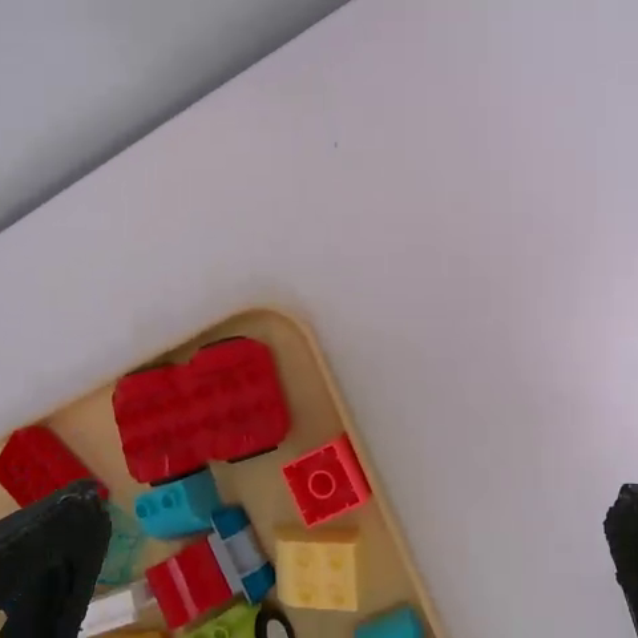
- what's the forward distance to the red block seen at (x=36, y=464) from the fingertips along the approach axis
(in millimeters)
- Approx. 160 mm
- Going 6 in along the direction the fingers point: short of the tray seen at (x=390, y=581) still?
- No
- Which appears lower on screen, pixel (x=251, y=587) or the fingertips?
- Pixel (x=251, y=587)
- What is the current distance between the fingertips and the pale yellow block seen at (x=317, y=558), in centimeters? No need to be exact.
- Approx. 17 cm
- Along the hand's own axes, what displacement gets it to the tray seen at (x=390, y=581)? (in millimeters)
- 18 mm to the right, 157 mm down, 105 mm forward
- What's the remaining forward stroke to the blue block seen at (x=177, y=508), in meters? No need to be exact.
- Approx. 0.12 m
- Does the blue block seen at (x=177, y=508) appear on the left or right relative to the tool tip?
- Left
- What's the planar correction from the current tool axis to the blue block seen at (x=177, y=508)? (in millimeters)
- 89 mm to the left, 126 mm down
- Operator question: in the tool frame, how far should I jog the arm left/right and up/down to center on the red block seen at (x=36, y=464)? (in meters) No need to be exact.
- 0.18 m to the left, 0.13 m down
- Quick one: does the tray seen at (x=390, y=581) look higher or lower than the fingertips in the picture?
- Lower
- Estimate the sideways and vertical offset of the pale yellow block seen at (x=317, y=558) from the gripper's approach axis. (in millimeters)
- 18 mm to the left, 139 mm down
